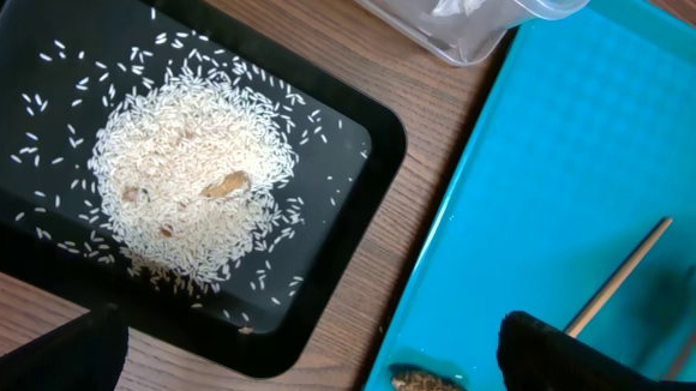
For the small brown scrap at (234,181) to line up with the gripper, a person would need to move it in this view to the right.
Horizontal direction the rice at (195,133) must be moved in the image to align with the gripper: right.
